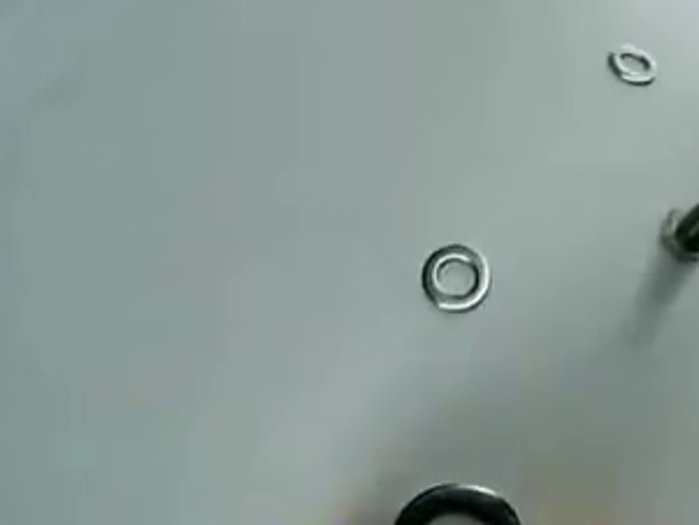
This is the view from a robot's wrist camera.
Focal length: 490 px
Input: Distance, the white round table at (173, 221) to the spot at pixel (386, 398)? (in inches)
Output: I get 3.8 inches.
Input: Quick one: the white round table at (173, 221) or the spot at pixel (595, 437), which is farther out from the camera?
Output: The white round table at (173, 221) sits farther back.
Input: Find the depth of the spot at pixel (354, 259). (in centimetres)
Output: I'd estimate 14.7 centimetres.
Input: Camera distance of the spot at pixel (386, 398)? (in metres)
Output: I'd estimate 0.131 metres.
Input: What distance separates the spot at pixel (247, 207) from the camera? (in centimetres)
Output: Somewhere near 16.1 centimetres.
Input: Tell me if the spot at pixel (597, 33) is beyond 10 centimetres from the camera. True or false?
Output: True
